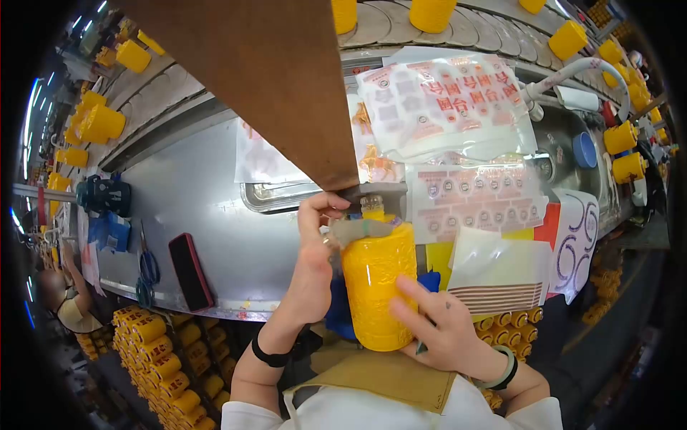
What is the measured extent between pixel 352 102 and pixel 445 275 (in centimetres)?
34.4

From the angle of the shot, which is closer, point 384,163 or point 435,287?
point 435,287

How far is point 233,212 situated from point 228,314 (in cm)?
21.0

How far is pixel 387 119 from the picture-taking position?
1.163 feet

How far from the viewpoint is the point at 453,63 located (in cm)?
33.9

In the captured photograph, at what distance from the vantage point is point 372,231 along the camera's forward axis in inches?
8.44

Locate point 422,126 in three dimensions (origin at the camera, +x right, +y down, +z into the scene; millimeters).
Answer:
(121, -138, 343)

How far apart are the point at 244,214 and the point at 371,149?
0.258 m

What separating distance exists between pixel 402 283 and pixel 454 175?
0.755 feet

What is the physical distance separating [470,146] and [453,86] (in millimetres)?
125

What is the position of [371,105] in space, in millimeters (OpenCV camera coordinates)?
(38, -183, 364)

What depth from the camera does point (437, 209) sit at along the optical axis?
13.47 inches

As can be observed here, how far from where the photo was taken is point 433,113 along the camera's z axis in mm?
343

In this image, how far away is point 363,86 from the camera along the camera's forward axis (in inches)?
14.48

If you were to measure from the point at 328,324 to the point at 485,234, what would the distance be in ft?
0.977

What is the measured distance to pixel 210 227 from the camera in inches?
14.97

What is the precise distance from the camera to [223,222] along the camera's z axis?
1.243 feet

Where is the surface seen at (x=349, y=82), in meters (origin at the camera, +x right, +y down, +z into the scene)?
(-0.003, -0.241, 0.374)

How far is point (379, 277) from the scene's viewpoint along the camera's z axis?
8.48 inches
